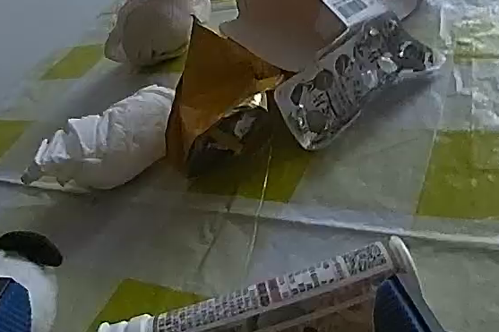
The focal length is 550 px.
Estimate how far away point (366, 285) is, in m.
0.157
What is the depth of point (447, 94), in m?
0.258
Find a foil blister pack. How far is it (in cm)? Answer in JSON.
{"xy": [357, 80], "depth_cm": 27.2}
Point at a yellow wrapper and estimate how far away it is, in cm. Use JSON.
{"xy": [214, 98], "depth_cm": 27.2}
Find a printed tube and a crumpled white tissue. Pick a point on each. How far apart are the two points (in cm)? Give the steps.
Printed tube: pixel (268, 322), depth ≈ 15.9 cm
Crumpled white tissue: pixel (107, 143), depth ≈ 27.3 cm
Gap across the image ≈ 8.6 cm
Depth gap = 27.3 − 15.9 = 11.4 cm
Straight-line distance = √(gap across the image² + depth gap²) = √(8.6² + 11.4²) = 14.3 cm
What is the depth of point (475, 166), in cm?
21.3
